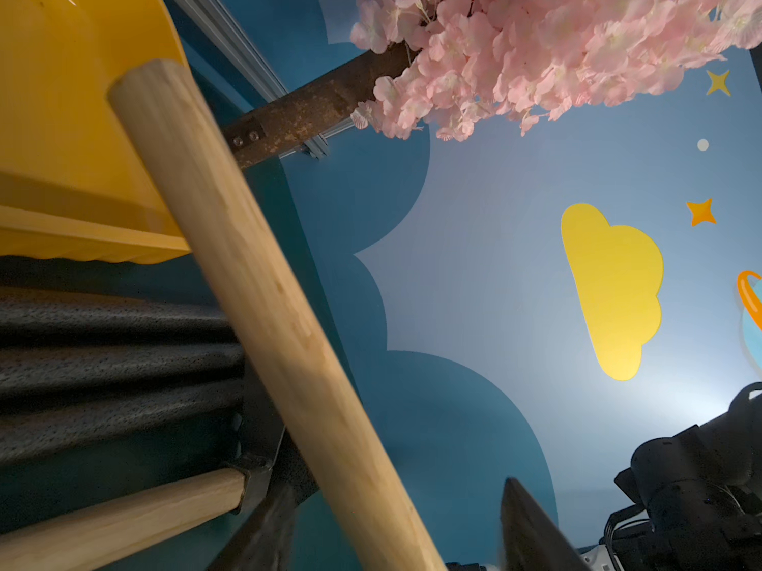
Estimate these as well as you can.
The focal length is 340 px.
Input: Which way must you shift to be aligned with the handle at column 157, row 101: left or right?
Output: The side of the gripper that the handle at column 157, row 101 is on is the left.
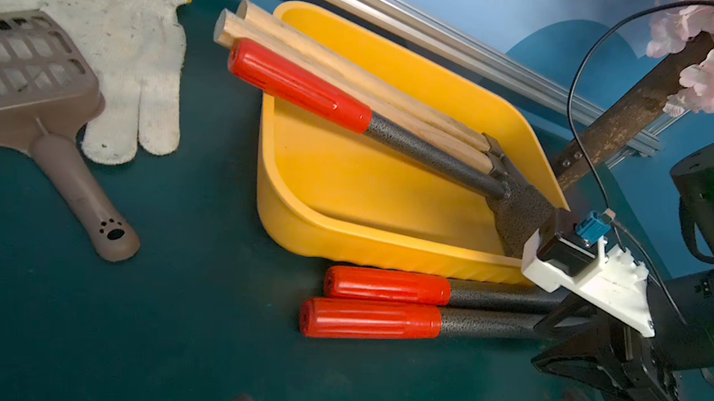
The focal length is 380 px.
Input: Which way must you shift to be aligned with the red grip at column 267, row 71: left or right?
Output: The side of the gripper that the red grip at column 267, row 71 is on is the left.
